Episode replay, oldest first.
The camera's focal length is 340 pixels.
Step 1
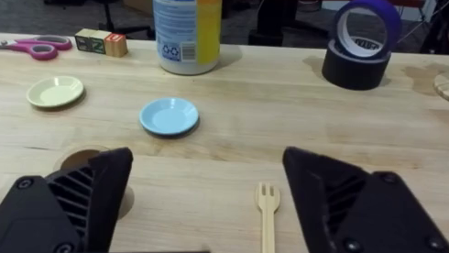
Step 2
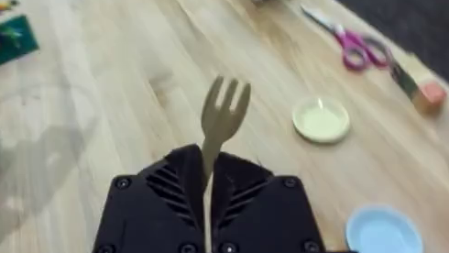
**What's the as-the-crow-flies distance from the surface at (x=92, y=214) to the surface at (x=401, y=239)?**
About 38.3 cm.

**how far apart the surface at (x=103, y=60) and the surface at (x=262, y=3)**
Around 34.3 cm.

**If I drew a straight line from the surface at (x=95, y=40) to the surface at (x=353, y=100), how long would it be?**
Straight line: 51.2 cm.

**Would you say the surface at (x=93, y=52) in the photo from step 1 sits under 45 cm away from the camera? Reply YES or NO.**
NO.

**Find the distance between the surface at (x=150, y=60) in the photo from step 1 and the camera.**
I'd say 58.3 cm.

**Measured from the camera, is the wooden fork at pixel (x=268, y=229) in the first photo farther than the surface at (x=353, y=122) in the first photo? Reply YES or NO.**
NO.

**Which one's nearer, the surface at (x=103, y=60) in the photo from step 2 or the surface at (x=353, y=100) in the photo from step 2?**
That would be the surface at (x=353, y=100) in the photo from step 2.

